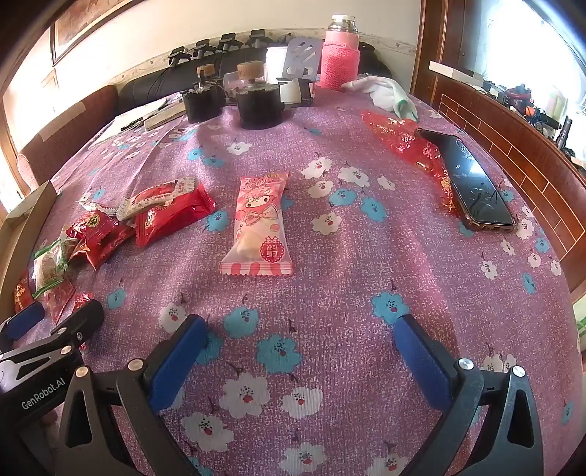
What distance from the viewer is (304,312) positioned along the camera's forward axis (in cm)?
11.7

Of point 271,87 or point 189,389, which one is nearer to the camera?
point 189,389

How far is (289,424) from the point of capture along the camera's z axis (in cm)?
8.2

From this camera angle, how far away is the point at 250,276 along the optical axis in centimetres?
12.8

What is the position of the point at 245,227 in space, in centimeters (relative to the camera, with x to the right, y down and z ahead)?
(-3.2, -1.5, 13.5)

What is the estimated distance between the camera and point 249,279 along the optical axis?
12.7 centimetres

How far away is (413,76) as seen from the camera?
1010 mm

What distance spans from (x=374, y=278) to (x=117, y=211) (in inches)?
8.69

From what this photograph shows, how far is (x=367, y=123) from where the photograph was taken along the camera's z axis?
197 millimetres

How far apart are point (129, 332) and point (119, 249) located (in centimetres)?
7.7

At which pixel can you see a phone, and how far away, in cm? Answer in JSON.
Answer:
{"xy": [472, 179], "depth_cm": 17.6}

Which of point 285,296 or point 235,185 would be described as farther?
point 235,185

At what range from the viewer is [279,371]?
0.099 m

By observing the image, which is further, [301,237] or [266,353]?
[301,237]

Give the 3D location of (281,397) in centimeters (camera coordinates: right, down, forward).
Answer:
(-0.8, 6.9, 9.0)

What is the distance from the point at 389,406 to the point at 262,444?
0.208 feet

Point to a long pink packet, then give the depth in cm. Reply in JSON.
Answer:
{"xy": [258, 227], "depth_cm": 13.3}

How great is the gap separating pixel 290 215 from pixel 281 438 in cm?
13.8

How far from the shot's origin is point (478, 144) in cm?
23.7
